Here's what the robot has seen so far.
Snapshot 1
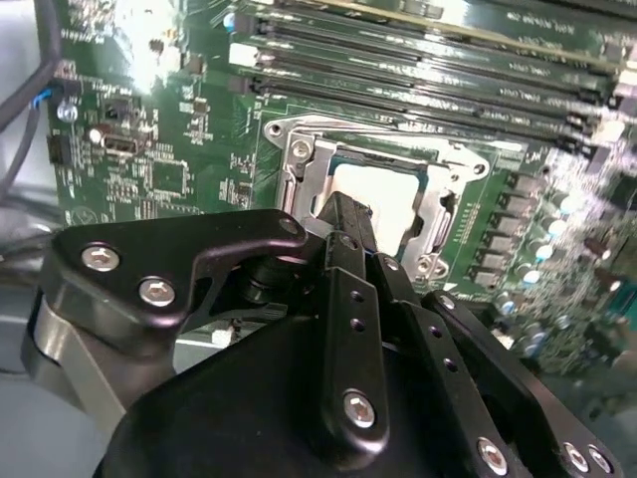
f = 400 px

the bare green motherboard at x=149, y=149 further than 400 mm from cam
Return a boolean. false
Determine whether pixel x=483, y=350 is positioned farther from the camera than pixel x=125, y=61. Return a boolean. false
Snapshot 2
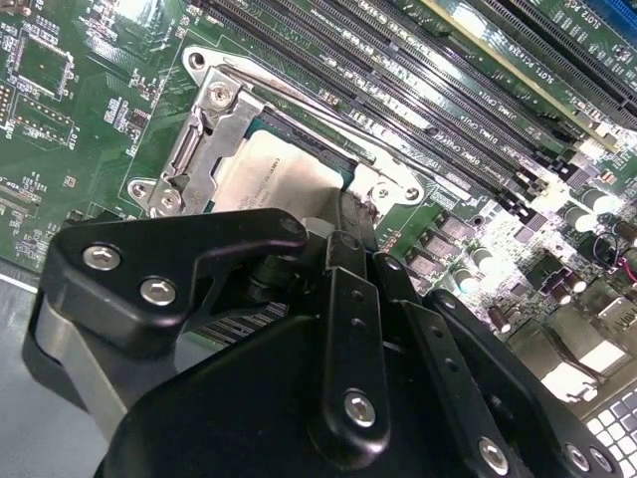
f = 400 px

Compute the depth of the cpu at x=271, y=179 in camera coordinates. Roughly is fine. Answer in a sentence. The depth of the cpu at x=271, y=179 is 150 mm.
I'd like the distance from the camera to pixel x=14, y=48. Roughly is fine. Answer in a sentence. The distance between the lens and pixel x=14, y=48 is 135 mm.
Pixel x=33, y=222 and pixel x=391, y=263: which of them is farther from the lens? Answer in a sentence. Out of pixel x=33, y=222 and pixel x=391, y=263, the one further from the camera is pixel x=33, y=222.
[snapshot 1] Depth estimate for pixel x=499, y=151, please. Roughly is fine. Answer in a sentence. Pixel x=499, y=151 is at a depth of 179 mm.
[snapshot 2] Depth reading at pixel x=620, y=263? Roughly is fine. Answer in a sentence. From the lens, pixel x=620, y=263 is about 157 mm away.
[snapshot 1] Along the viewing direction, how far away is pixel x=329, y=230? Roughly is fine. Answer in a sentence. Pixel x=329, y=230 sits 139 mm from the camera.
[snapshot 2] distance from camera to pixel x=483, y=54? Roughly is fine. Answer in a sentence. Pixel x=483, y=54 lies at roughly 136 mm from the camera.
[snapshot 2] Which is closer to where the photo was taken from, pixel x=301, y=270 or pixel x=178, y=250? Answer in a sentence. From the camera's viewpoint, the closer of pixel x=301, y=270 and pixel x=178, y=250 is pixel x=178, y=250.
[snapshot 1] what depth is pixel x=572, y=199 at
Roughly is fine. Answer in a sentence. In camera coordinates, pixel x=572, y=199 has a depth of 183 mm.
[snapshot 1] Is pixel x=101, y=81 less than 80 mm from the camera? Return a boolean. false
